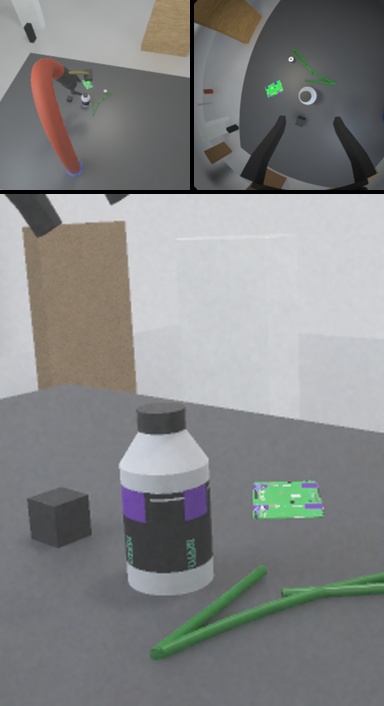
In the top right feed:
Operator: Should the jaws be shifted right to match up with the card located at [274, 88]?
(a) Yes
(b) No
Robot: b
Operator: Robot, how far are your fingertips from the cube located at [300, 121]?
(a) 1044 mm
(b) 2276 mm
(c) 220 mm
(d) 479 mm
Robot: c
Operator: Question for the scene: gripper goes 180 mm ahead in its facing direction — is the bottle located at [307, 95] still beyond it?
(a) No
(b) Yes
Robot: a
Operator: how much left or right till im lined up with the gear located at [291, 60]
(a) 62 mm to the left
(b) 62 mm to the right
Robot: a
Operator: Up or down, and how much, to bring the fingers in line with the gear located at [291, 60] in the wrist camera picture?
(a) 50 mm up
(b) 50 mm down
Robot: a
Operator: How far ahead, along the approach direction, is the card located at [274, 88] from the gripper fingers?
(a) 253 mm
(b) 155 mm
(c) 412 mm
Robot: a
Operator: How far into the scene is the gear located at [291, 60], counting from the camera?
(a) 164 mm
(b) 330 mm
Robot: b
